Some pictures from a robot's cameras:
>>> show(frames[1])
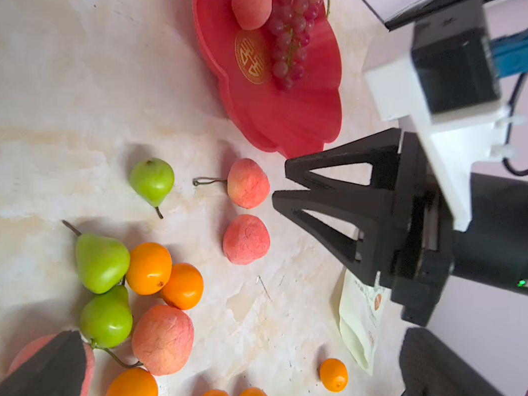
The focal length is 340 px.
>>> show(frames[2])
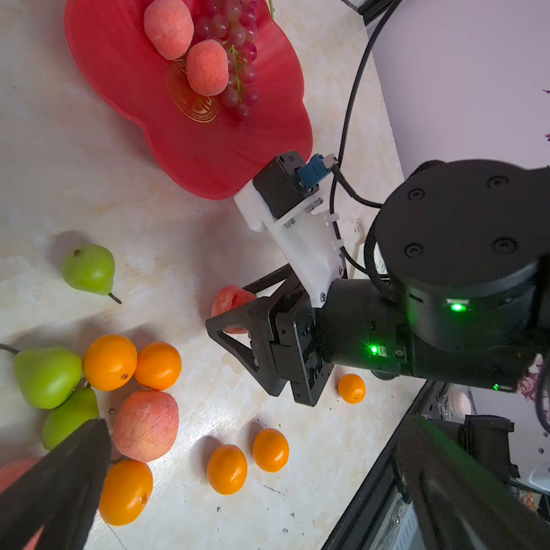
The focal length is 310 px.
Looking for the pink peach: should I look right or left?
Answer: left
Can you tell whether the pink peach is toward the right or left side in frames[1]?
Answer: left
